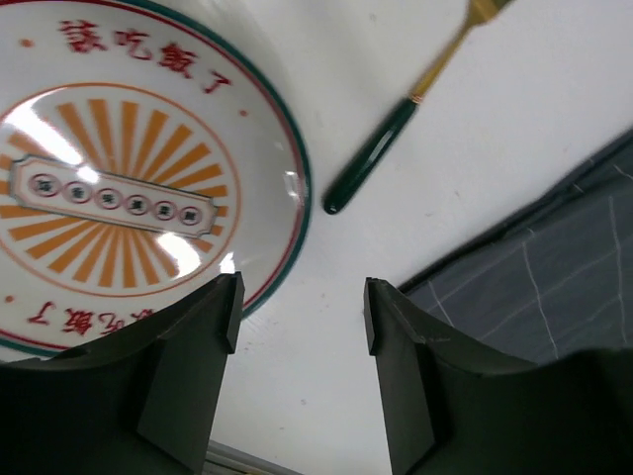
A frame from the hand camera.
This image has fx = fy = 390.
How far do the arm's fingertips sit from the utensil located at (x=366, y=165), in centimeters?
11.2 cm

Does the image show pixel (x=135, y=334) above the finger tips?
no

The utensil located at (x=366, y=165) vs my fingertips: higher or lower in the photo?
higher

